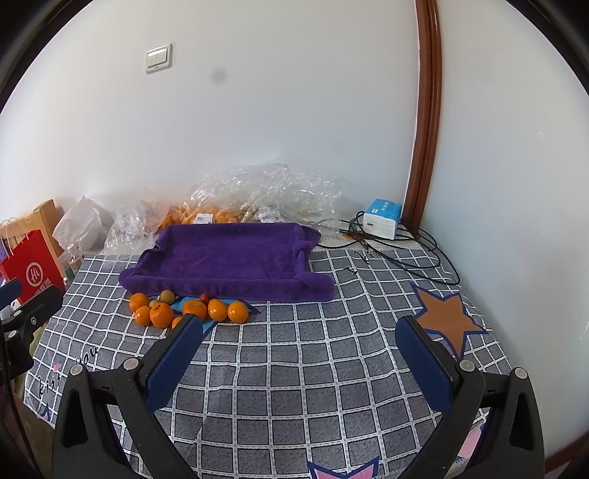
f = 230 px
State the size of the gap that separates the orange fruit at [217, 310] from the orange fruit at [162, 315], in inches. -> 2.2
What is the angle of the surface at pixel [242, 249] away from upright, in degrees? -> 90
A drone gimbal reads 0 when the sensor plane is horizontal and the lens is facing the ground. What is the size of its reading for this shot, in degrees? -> 59
